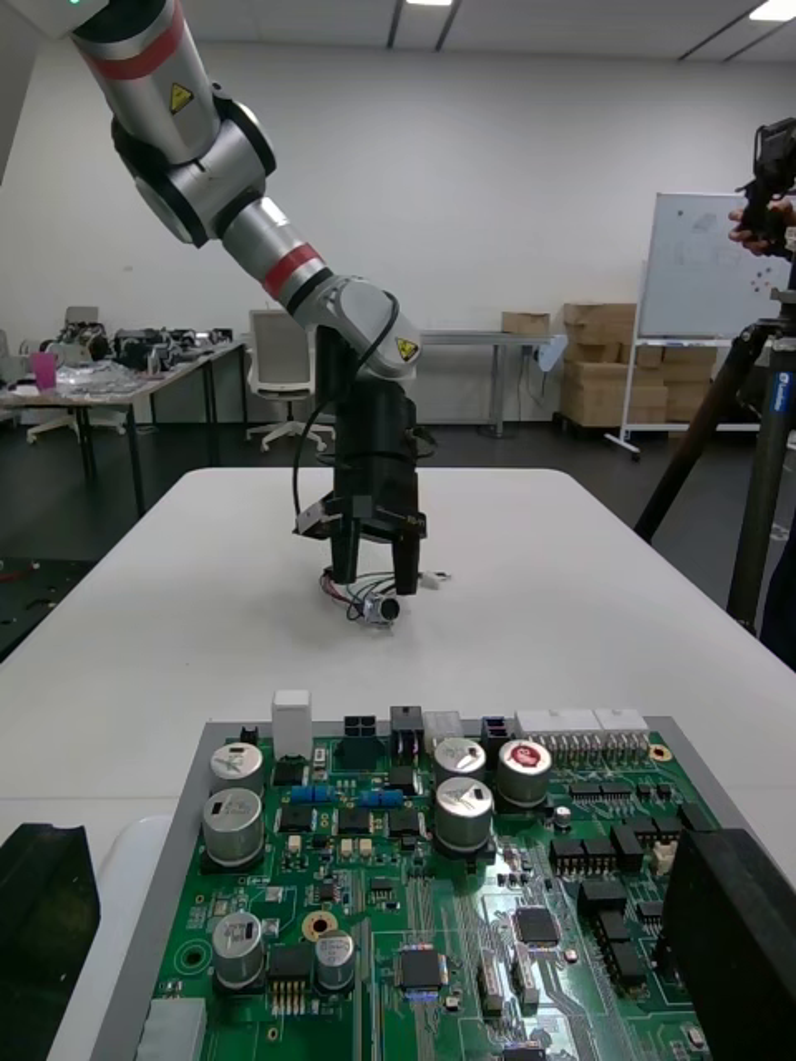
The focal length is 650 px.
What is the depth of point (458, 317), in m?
4.872
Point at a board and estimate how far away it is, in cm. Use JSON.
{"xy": [692, 267], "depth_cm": 409.2}
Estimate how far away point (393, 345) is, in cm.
66.6
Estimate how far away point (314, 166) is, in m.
4.491
